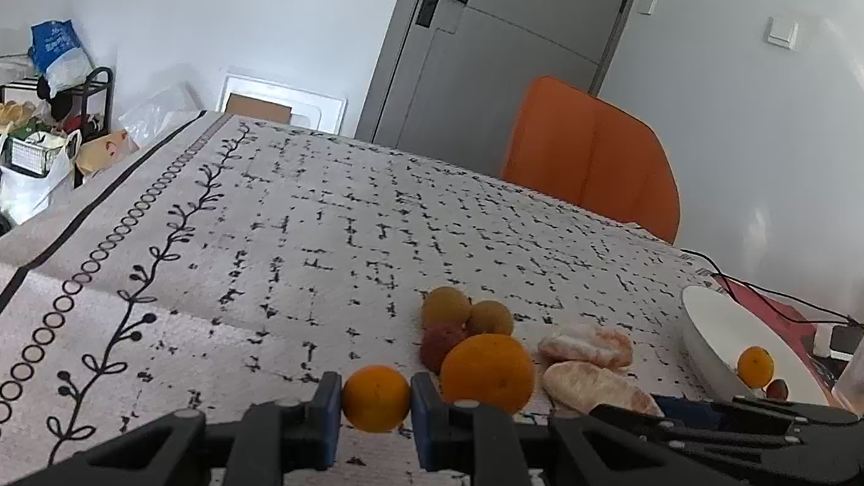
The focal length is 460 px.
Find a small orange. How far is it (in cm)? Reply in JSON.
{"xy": [374, 392], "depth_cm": 13.1}
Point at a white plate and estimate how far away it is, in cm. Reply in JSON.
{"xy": [721, 329], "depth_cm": 35.9}
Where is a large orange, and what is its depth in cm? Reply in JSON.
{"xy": [491, 368], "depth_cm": 19.1}
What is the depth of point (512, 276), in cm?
33.1
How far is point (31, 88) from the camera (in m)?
1.282
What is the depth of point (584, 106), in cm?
81.5
